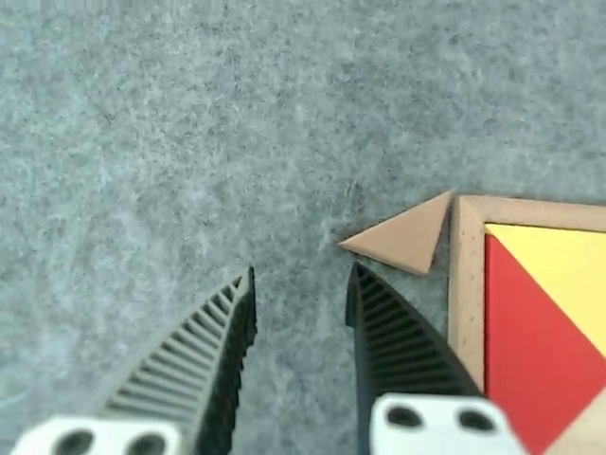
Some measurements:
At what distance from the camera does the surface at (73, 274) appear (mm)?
147
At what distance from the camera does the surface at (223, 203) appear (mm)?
155
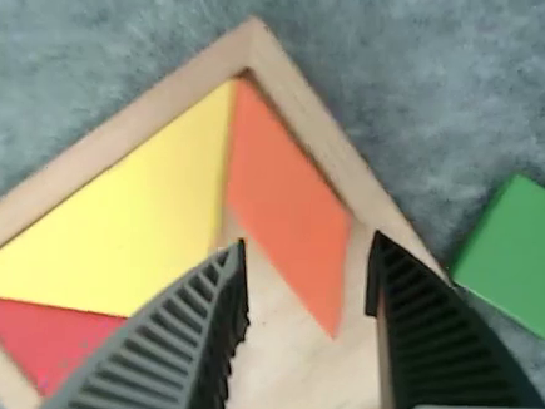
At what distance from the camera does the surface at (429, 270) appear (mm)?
109
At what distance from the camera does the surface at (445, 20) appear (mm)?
146
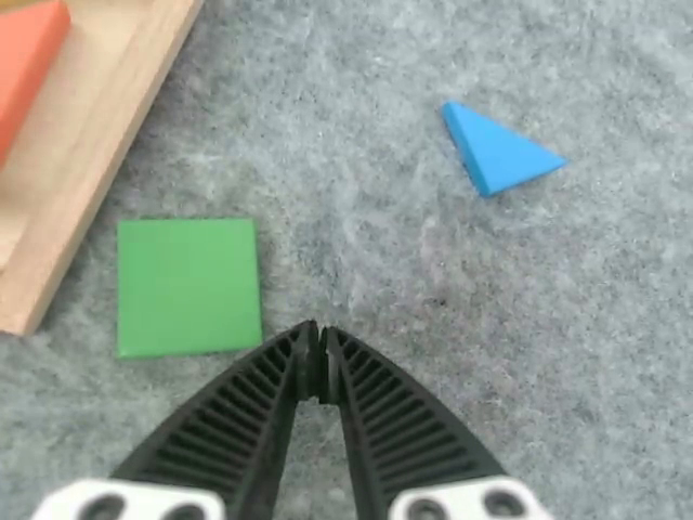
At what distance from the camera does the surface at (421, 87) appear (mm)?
176
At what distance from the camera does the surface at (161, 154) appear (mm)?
148
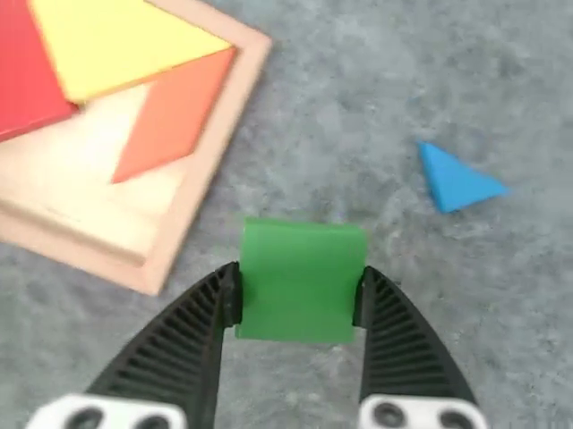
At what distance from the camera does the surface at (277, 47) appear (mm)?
189
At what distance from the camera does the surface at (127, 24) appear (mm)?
171
